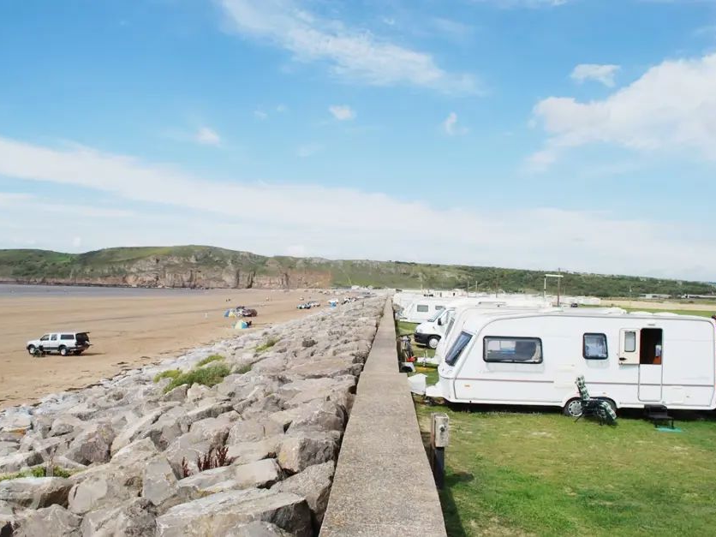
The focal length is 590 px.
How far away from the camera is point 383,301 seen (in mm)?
53751

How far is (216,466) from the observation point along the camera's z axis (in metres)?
6.47

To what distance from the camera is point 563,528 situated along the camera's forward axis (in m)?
6.26

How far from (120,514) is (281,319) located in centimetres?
5324

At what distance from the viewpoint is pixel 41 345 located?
2895 centimetres

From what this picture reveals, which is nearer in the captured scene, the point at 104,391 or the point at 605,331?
the point at 605,331

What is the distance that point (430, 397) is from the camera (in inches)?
486

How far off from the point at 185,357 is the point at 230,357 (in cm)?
798

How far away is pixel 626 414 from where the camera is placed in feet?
39.3

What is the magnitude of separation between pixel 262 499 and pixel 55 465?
4.60 meters

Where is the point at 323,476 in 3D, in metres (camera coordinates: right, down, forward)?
(-0.32, 1.89, 5.31)

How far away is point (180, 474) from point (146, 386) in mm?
10888

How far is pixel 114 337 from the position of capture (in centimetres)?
3849

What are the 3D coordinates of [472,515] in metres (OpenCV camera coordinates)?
(1.25, 2.71, 6.46)

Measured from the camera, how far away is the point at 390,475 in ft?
17.5

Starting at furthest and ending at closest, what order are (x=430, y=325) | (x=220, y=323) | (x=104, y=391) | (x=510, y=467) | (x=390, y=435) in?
(x=220, y=323) → (x=430, y=325) → (x=104, y=391) → (x=510, y=467) → (x=390, y=435)

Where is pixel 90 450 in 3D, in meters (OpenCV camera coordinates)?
(-3.91, 2.65, 8.46)

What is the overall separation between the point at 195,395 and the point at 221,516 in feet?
24.9

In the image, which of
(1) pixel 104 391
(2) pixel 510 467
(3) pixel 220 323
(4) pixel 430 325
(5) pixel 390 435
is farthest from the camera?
(3) pixel 220 323

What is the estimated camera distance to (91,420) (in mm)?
12059

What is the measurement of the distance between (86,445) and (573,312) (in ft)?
30.0

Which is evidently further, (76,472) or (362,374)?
(362,374)

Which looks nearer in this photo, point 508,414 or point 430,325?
point 508,414
